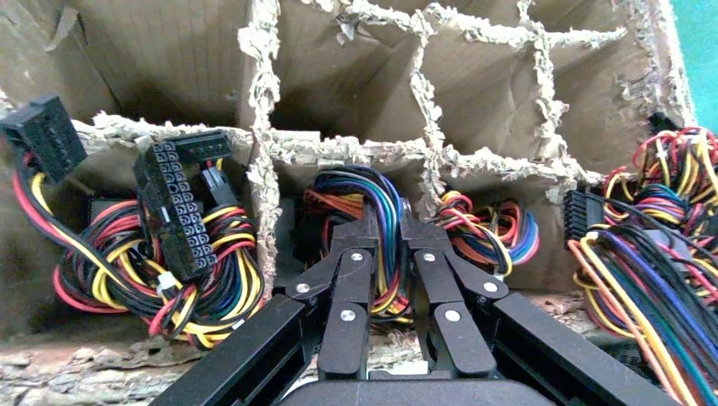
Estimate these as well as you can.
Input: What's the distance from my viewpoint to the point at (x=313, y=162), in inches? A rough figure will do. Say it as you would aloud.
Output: Seven inches.
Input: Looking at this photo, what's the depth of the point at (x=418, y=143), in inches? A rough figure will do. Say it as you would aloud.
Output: Seven inches.
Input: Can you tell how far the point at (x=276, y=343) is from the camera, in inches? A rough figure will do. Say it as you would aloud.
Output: Three inches.
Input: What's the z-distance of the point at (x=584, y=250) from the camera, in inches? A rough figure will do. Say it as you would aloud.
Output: Six inches.
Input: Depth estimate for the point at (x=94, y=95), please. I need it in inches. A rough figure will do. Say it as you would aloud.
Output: Nine inches.
